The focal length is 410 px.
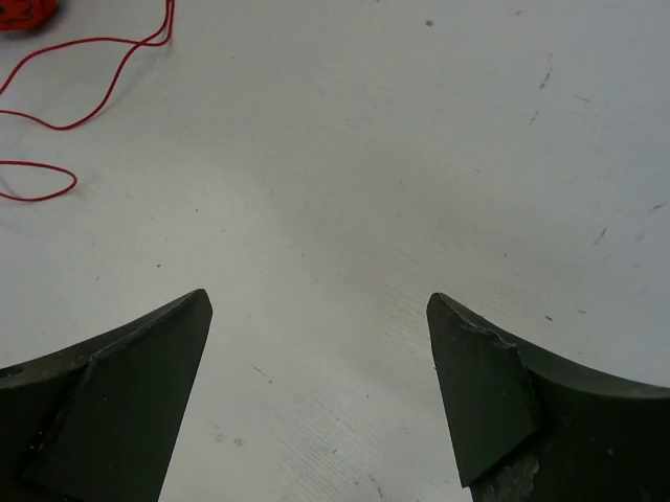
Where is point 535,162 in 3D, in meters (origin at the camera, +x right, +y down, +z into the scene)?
(0.150, -0.071, 0.306)

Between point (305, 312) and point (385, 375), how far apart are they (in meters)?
0.076

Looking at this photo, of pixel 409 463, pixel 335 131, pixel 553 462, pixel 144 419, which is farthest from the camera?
pixel 335 131

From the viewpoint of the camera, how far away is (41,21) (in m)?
0.456

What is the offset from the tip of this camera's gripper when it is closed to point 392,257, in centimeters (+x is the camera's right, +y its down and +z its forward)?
(4.9, -1.6, 16.0)

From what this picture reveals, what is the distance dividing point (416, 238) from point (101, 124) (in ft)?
1.084

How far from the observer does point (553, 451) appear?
69mm

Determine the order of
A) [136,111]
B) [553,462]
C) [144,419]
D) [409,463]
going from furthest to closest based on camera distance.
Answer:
[136,111]
[409,463]
[144,419]
[553,462]

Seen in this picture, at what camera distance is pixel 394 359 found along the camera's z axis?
29.0 cm

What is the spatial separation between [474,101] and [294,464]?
1.011 ft

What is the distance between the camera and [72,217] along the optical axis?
0.381 metres

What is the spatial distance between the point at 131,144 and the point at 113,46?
129 mm

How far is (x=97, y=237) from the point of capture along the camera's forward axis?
369mm

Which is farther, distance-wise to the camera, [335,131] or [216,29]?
[216,29]

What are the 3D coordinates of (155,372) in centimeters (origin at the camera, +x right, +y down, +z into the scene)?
(-4.7, 3.0, 10.5)

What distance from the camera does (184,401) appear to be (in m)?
0.128

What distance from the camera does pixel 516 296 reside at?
11.19 inches

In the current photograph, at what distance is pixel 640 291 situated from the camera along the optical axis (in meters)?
0.269

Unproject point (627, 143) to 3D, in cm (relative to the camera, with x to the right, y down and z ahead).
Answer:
(21.3, -8.3, 29.5)

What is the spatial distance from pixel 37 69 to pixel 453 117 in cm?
44.7

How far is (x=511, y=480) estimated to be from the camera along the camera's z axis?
0.085 m

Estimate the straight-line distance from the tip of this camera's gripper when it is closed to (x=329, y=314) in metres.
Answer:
0.161

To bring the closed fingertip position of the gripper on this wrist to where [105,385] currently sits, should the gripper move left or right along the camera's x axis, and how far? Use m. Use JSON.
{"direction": "left", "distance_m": 0.040}

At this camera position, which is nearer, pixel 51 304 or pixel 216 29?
pixel 51 304

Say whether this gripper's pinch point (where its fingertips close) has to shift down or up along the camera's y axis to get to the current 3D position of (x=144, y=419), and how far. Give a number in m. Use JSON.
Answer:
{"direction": "down", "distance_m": 0.024}

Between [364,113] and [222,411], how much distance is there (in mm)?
264

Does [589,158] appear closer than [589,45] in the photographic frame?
Yes
